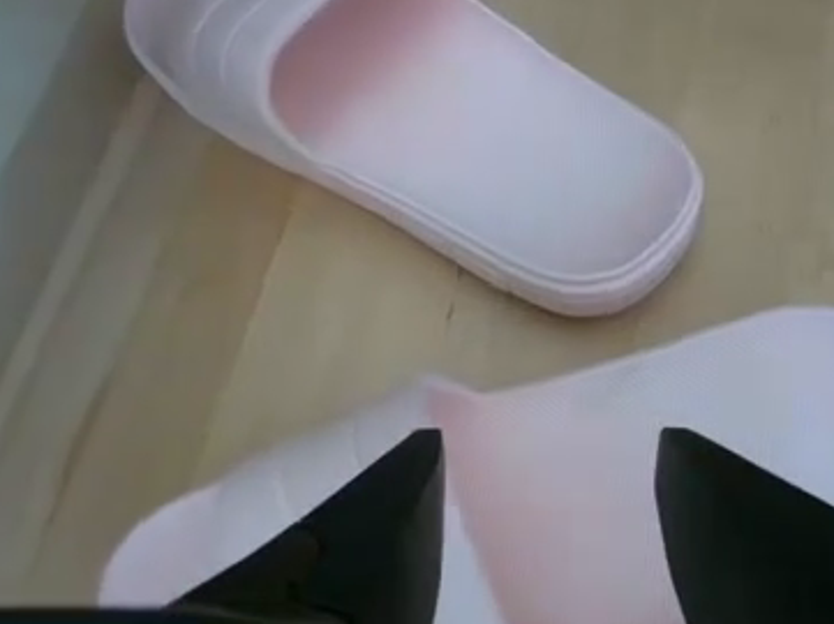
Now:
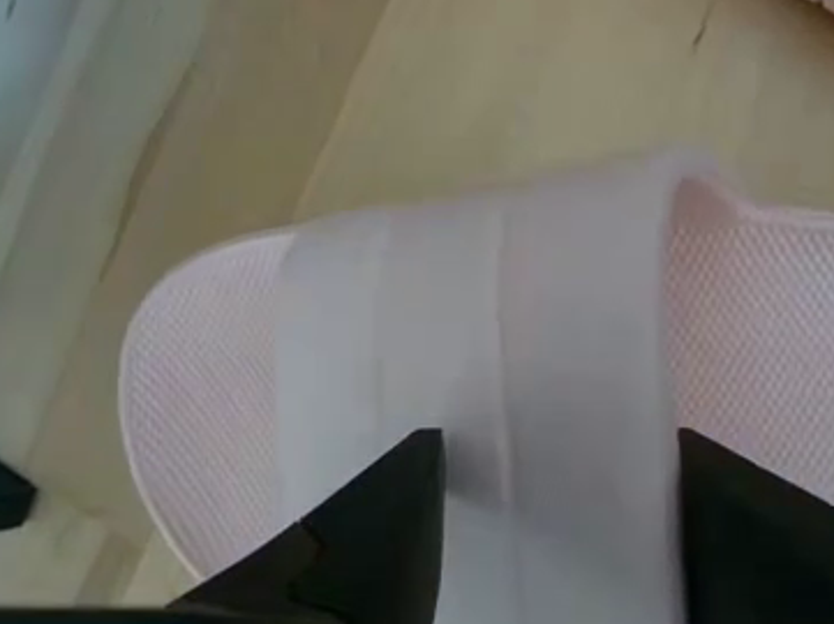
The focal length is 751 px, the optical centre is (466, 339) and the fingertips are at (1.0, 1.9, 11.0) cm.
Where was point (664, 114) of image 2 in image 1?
[435, 360]
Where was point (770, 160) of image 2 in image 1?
[501, 378]
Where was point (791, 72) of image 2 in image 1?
[504, 328]
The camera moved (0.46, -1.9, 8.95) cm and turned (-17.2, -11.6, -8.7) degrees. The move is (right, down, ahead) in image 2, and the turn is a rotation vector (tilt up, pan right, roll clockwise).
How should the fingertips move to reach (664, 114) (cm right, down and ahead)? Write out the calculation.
Same point in image 1: (435, 360)
Lens distortion: small
Corrected for the turn = (435, 360) rotated by (17.2, 11.6, 8.7) degrees = (605, 135)
Shift in x = 605 - 664 = -59 px
Pixels from centre = 605 - 466 = 139 px
Depth = (focal length * move right - pixels from centre * move ahead) / shift = (751 * 0.46 - 139 * 8.95) / (-59) = (345.46 - 1244.05) / (-59) = -898.59 / (-59) = 15.2 cm
Right of the camera = (x - centre x) * depth / focal length = (664 - 466) * 15.2 / 751 = 4.0 cm
Down from the camera = (y - centre y) * depth / focal length = (114 - 339) * 15.2 / 751 = -4.6 cm
From the fingertips = (right, down, depth) - fingertips = (4.0, -4.6, 15.2) - (1.0, 1.9, 11.0) = (3.0, -6.5, 4.2) cm
If I closed now, would that point be between the fingertips? no
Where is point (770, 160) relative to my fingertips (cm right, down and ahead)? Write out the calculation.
Same point in image 1: (501, 378)
Lens distortion: small
Corrected for the turn = (501, 378) rotated by (17.2, 11.6, 8.7) degrees = (672, 164)
Shift in x = 672 - 770 = -98 px
Pixels from centre = 672 - 466 = 206 px
Depth = (focal length * move right - pixels from centre * move ahead) / shift = (751 * 0.46 - 206 * 8.95) / (-98) = (345.46 - 1843.7) / (-98) = -1498.24 / (-98) = 15.3 cm
Right of the camera = (x - centre x) * depth / focal length = (770 - 466) * 15.3 / 751 = 6.2 cm
Down from the camera = (y - centre y) * depth / focal length = (160 - 339) * 15.3 / 751 = -3.6 cm
From the fingertips = (right, down, depth) - fingertips = (6.2, -3.6, 15.3) - (1.0, 1.9, 11.0) = (5.2, -5.5, 4.3) cm
If I closed now, would that point be between the fingertips? no
